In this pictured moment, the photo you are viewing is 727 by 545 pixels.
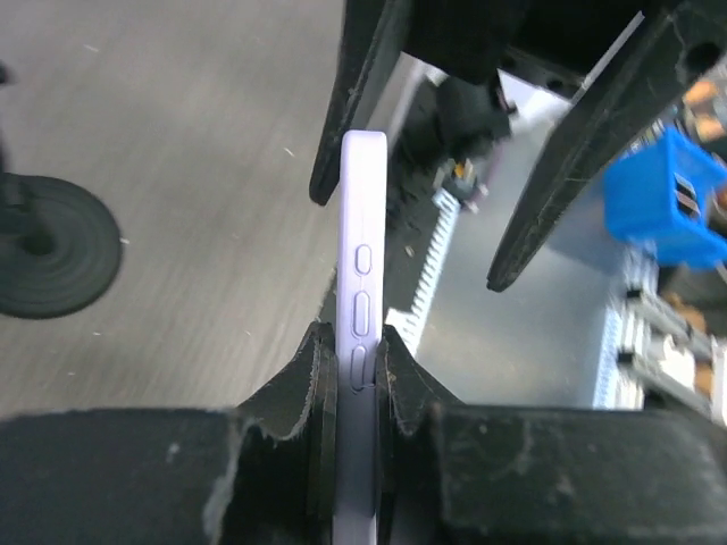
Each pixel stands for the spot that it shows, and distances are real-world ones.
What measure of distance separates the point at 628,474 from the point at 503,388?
589 mm

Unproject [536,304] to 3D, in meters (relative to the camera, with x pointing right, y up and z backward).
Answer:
(0.247, -0.043, -0.638)

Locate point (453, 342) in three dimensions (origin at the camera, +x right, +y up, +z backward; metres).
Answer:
(0.109, -0.083, -0.548)

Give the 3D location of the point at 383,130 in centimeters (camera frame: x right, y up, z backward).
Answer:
(2.3, 17.6, -54.2)

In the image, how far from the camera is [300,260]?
0.460m

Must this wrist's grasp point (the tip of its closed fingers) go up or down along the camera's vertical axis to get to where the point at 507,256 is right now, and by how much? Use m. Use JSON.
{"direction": "up", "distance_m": 0.024}

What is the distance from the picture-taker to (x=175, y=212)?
403 mm

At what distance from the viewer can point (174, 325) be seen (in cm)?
38.9

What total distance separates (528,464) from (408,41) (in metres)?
0.177

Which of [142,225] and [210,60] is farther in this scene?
[210,60]

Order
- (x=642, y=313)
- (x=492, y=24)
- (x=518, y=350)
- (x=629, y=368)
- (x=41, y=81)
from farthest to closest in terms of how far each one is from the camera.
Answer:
(x=642, y=313) → (x=629, y=368) → (x=518, y=350) → (x=41, y=81) → (x=492, y=24)

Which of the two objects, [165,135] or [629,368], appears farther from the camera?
[629,368]

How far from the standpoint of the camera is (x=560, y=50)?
163mm

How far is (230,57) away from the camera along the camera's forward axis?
452mm

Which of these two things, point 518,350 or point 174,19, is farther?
point 518,350

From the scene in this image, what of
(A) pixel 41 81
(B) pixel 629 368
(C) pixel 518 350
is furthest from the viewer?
(B) pixel 629 368

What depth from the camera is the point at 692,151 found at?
704 mm

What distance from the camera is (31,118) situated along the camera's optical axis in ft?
1.169

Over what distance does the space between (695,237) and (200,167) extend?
74.0 centimetres

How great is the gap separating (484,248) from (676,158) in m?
0.402

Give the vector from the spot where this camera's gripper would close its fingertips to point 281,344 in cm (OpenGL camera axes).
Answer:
(-7.8, -5.0, -28.7)

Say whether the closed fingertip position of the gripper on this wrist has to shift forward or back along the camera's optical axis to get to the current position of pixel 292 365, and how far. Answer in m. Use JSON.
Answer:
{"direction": "back", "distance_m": 0.047}

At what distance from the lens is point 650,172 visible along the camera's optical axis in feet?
2.252

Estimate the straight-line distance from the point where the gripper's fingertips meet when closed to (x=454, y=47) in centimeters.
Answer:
11.3

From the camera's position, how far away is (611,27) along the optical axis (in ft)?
0.485

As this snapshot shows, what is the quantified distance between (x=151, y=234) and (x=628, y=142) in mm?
374

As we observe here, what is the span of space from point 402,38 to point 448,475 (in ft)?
0.532
